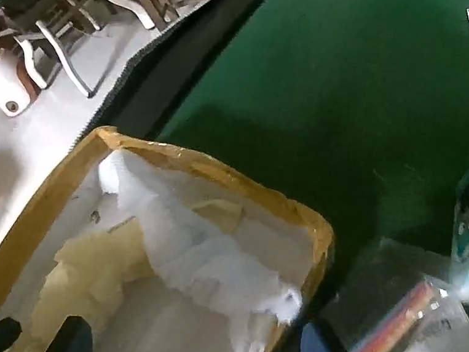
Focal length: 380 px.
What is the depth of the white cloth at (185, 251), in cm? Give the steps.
Real size: about 4.2 cm
Edges: (159, 276), (214, 224)
Size in the image = sqrt((214 - 159)^2 + (276 - 224)^2) = 76 px
Distance = focal length * real size / size in the image = 380 * 4.2 / 76 = 21.0 cm
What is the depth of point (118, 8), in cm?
228.7
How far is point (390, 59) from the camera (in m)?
0.256
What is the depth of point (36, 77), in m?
2.112
